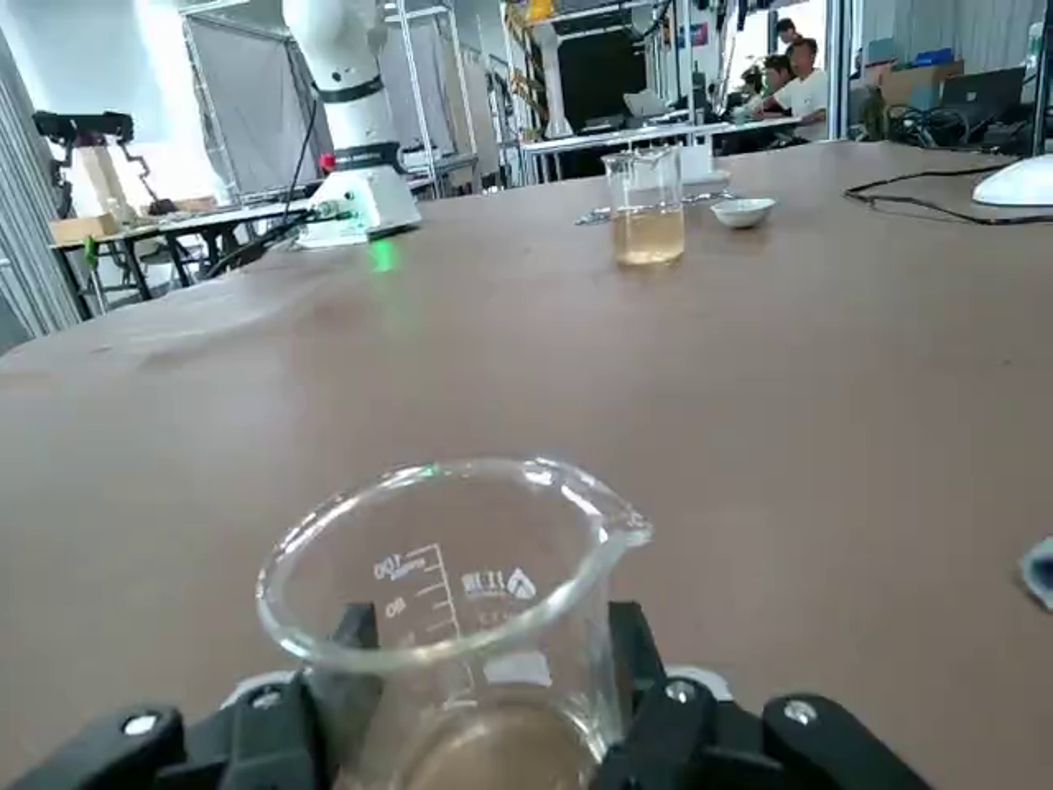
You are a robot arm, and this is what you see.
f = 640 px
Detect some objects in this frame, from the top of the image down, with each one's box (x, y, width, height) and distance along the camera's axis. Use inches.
1. black laptop: [939, 67, 86, 71]; 51.5 in
2. black cable: [842, 165, 211, 62]; 31.0 in
3. small white bowl: [711, 198, 66, 31]; 27.2 in
4. cardboard box: [49, 212, 71, 33]; 111.9 in

